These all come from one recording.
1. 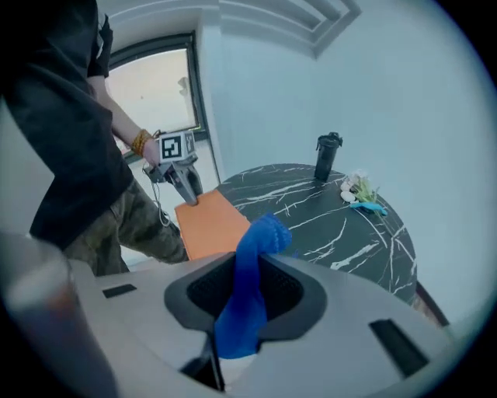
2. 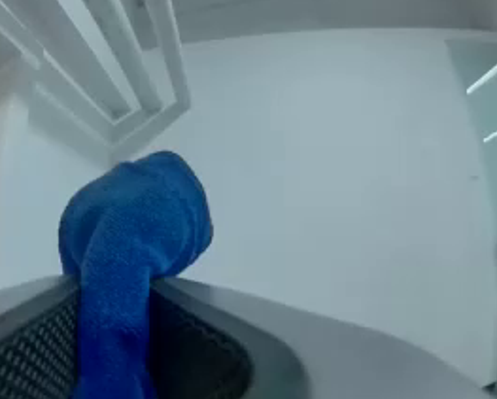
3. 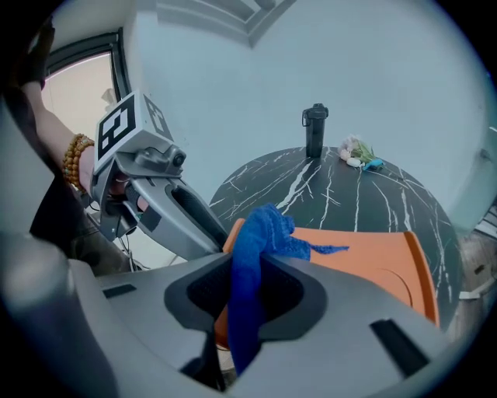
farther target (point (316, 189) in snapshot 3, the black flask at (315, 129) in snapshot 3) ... The black flask at (315, 129) in snapshot 3
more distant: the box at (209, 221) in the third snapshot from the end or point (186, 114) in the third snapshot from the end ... Point (186, 114) in the third snapshot from the end
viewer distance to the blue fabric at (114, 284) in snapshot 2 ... 93 mm
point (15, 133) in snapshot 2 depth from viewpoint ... 661 mm
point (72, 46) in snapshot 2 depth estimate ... 1018 mm
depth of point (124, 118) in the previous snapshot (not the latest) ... 1694 mm
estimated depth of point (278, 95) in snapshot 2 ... 1808 mm
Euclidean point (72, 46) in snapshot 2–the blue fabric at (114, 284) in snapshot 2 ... 1388 mm
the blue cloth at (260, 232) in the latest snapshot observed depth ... 111 mm
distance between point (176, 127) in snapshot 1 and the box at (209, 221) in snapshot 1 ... 1218 mm
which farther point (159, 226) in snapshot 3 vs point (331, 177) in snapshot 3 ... Point (331, 177) in snapshot 3
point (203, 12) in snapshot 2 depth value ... 1930 mm
